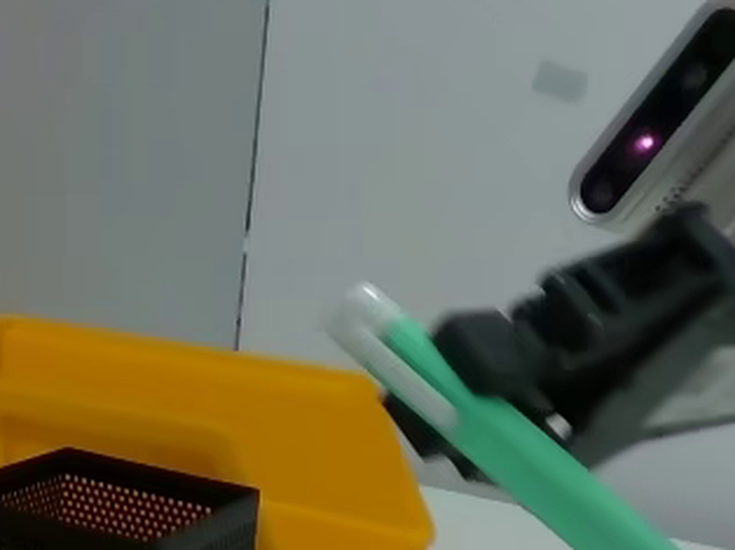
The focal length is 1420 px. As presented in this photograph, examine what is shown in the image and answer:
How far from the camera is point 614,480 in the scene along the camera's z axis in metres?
0.896

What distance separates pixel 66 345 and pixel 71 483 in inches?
7.28

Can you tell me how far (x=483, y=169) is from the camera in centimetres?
91.3

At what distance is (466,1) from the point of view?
909 millimetres

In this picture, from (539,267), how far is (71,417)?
47.7 centimetres

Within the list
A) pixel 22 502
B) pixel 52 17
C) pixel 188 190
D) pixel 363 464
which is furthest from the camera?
pixel 188 190

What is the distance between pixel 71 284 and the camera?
2.515 feet

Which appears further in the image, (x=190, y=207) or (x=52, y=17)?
(x=190, y=207)

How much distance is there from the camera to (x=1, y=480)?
0.418m

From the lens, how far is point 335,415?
584 millimetres

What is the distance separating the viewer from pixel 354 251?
0.941m

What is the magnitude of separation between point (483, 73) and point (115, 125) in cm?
24.7

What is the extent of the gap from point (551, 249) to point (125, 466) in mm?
502

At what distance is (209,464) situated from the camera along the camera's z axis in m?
0.461

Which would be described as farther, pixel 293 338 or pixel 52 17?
pixel 293 338

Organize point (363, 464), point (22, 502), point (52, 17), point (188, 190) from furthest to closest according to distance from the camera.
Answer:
point (188, 190) > point (52, 17) > point (363, 464) > point (22, 502)

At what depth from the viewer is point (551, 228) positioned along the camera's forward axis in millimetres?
903

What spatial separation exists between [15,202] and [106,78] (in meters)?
0.103

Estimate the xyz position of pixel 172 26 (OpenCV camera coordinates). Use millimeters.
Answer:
(-115, -146, 835)

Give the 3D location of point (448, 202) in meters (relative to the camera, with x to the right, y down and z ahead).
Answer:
(0.051, -0.046, 0.921)

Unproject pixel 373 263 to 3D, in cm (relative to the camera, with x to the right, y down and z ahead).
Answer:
(0.4, -0.8, 93.8)

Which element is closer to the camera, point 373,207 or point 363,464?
point 363,464

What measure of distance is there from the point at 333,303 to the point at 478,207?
4.53 inches
